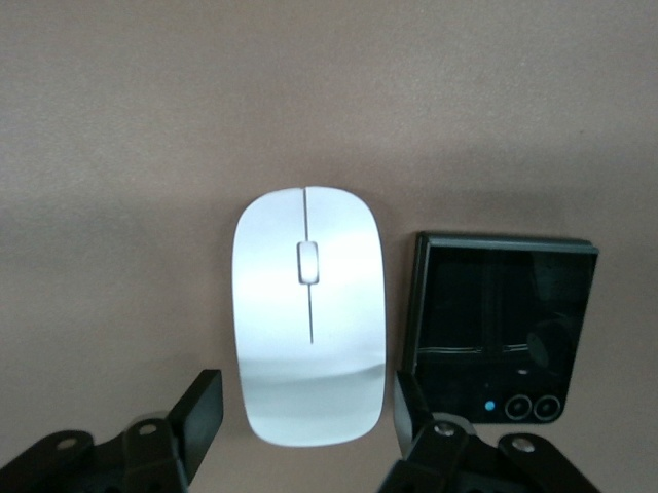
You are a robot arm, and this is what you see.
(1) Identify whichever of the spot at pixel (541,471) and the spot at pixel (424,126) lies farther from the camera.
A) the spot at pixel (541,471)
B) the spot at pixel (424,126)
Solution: B
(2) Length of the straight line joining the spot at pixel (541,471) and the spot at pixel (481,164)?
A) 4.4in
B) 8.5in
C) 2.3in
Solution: A
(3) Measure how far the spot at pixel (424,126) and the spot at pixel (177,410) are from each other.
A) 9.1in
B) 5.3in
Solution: B
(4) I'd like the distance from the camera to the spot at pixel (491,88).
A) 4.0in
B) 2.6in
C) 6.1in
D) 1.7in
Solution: C
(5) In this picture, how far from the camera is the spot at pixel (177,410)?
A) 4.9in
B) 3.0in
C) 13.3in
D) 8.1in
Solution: A
